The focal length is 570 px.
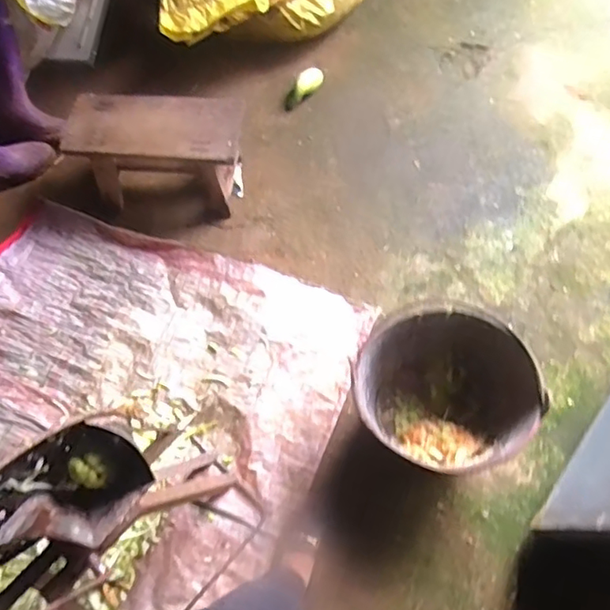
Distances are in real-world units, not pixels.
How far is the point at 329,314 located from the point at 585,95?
949 millimetres

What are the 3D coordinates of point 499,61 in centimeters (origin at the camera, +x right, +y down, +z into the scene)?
(55.6, -69.6, 163.7)

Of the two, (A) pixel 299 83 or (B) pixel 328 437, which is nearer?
(B) pixel 328 437

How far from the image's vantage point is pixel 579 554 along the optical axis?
1.36m

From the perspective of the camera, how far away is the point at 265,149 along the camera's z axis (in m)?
1.55

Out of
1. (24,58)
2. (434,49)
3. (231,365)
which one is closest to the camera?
(231,365)

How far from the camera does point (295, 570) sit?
44.46 inches

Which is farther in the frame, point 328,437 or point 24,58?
point 24,58

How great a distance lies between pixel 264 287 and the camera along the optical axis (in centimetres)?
136.8

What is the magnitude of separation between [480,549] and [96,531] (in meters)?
0.78

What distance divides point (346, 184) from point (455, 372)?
0.58 meters

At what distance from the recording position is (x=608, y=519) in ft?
2.71

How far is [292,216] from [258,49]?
20.57 inches

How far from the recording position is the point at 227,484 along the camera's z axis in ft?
4.05

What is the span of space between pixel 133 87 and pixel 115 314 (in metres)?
0.77

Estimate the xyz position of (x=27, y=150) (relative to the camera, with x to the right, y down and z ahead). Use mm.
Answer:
(-747, -415, 1542)

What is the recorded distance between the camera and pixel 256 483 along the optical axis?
1.25 m

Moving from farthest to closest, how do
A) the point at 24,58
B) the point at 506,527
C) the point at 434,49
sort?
the point at 434,49 → the point at 24,58 → the point at 506,527

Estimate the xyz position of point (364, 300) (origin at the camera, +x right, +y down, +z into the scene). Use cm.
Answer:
(14.2, -1.0, 136.5)

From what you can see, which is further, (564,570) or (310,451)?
(564,570)

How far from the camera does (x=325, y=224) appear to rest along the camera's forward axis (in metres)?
1.48

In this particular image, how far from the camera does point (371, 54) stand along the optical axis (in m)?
1.66

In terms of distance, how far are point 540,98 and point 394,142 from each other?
431mm
